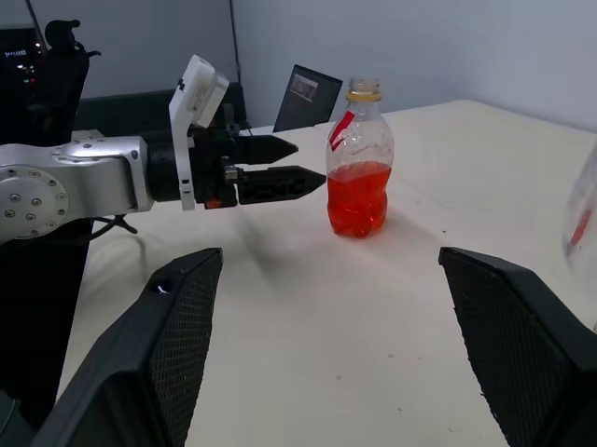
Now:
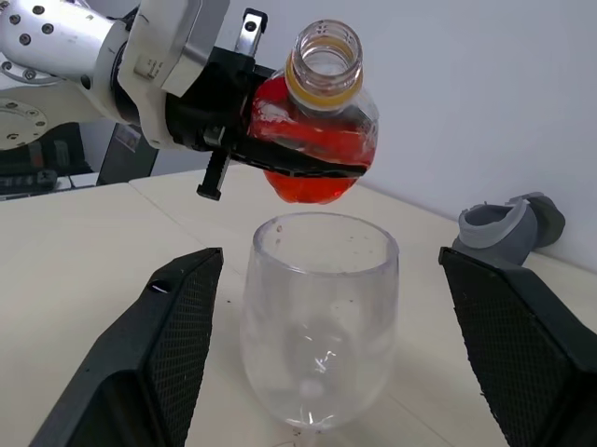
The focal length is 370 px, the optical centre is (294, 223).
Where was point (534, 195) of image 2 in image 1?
out of view
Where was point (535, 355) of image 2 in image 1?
on the gripper
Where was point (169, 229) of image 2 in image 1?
hidden
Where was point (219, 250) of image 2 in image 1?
on the gripper
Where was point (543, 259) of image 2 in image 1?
out of view
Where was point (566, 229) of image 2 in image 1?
out of view
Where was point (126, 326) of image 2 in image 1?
on the gripper
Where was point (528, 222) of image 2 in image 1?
out of view
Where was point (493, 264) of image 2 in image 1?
on the gripper
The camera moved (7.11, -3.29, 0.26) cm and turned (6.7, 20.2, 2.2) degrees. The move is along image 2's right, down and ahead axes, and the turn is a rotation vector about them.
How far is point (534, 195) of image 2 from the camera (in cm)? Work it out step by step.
In image 1: out of view, so can't triangulate
Estimated depth ~ 49.1 cm
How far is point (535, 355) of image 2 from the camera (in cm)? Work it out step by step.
In image 1: it moves with the camera, so can't triangulate
Estimated depth ~ 6.5 cm
